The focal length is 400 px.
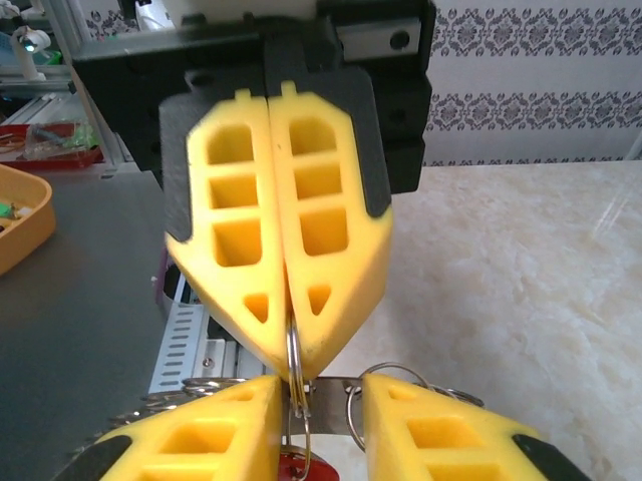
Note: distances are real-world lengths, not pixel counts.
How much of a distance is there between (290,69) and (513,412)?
0.388 m

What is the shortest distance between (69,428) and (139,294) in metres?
0.162

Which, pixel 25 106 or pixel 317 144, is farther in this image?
pixel 25 106

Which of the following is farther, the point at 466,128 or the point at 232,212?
the point at 466,128

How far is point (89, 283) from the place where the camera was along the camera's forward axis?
48.6 cm

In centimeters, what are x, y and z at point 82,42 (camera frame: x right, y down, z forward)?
(-35.7, -30.3, 58.4)

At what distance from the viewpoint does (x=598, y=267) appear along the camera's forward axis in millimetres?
517

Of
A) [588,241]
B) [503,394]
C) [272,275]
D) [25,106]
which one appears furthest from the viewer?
[25,106]

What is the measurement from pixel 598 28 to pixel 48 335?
2.958 ft

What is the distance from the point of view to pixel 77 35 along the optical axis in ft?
1.883

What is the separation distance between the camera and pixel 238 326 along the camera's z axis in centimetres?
8.2

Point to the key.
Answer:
[298,468]

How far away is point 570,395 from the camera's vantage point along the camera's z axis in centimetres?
38.3

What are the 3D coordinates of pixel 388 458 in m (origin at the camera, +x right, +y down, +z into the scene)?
(0.011, 0.034, 0.063)

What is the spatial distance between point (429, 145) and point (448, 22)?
0.215 meters

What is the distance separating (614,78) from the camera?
0.695 metres

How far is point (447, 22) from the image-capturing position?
61.5cm

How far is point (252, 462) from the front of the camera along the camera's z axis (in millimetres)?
60
